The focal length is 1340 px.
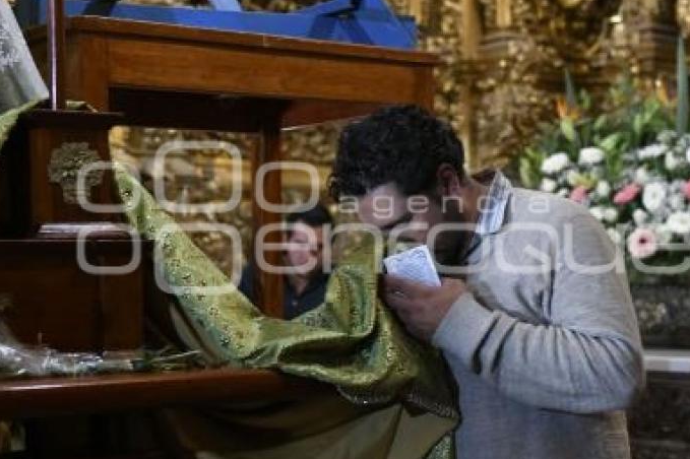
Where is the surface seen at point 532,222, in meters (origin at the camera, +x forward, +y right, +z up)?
(1.74, 0.24, 0.01)

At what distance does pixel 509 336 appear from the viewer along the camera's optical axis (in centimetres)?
161

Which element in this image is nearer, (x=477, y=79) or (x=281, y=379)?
(x=281, y=379)

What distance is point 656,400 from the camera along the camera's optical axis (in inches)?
134

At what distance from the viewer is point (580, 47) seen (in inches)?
244

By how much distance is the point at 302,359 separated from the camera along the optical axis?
1.46 metres

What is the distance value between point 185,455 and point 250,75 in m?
0.62

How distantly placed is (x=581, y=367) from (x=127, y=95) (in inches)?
38.3

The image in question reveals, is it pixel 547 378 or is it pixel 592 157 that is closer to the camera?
pixel 547 378

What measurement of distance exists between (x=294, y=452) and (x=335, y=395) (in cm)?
9

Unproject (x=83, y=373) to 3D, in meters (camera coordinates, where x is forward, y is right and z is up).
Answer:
(1.31, -0.25, -0.14)

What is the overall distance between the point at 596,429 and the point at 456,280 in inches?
10.5

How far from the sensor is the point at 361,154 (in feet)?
5.49

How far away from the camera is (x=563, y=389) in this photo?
160cm

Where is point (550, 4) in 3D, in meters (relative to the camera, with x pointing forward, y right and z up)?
(6.13, 0.95, 1.04)

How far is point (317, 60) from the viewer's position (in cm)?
196

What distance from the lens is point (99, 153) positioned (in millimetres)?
1510

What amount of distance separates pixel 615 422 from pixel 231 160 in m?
3.07

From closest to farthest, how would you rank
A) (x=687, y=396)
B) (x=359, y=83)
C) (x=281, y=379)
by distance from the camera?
(x=281, y=379) → (x=359, y=83) → (x=687, y=396)

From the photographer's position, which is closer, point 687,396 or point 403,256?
point 403,256

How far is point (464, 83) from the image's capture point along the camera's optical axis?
5741 mm

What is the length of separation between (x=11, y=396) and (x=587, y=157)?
2840 millimetres

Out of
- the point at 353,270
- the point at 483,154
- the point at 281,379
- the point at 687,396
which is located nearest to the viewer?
the point at 281,379
